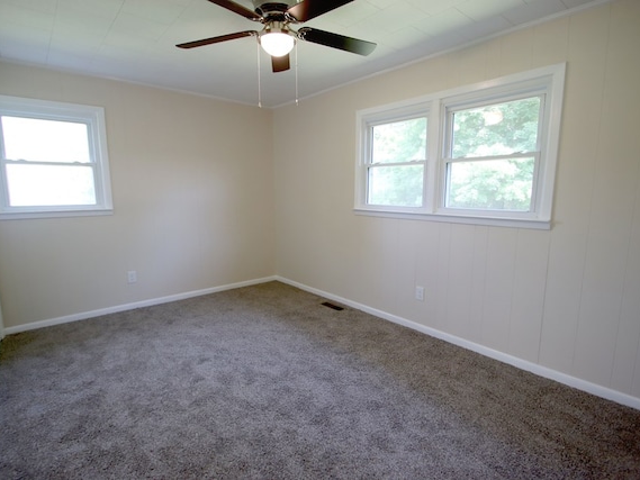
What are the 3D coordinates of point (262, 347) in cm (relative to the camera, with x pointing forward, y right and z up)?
(285, -48, -91)

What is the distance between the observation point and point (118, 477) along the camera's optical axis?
1.58 m

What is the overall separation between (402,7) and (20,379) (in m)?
3.52

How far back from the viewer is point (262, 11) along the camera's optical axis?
1813mm

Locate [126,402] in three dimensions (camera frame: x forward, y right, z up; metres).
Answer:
(2.13, -1.20, -1.02)

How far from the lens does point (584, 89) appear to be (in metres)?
2.02

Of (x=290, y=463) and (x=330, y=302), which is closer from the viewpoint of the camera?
(x=290, y=463)

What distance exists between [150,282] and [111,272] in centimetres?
40

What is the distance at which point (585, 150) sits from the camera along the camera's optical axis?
6.70 feet

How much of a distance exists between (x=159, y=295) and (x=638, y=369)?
429 centimetres

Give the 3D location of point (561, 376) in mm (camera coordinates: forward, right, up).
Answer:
(2245, 1658, -933)

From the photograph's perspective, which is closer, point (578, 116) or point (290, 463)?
point (290, 463)

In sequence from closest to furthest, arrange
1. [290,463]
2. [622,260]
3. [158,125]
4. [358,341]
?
[290,463] < [622,260] < [358,341] < [158,125]

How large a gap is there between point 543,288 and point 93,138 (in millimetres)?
4218

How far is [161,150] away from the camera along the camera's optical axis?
12.5 ft

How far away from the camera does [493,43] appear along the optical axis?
2392mm

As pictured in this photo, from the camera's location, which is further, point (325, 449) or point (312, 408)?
point (312, 408)

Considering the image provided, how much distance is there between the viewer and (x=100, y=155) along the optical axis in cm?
346

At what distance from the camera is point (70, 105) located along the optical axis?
326 cm

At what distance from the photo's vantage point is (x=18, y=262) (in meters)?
3.16

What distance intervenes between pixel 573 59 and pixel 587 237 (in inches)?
44.3

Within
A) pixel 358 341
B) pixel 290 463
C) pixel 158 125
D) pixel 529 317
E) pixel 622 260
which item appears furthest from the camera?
pixel 158 125

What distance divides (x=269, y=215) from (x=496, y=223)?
122 inches
